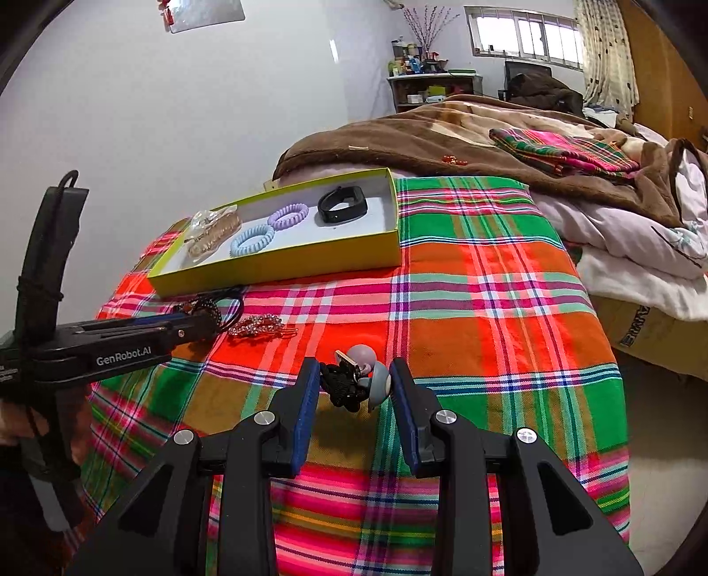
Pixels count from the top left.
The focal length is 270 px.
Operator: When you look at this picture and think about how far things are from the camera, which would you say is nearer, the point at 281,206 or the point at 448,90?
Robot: point at 281,206
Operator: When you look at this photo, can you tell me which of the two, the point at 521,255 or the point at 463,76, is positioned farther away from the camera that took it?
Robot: point at 463,76
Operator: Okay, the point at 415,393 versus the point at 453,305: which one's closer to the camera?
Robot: point at 415,393
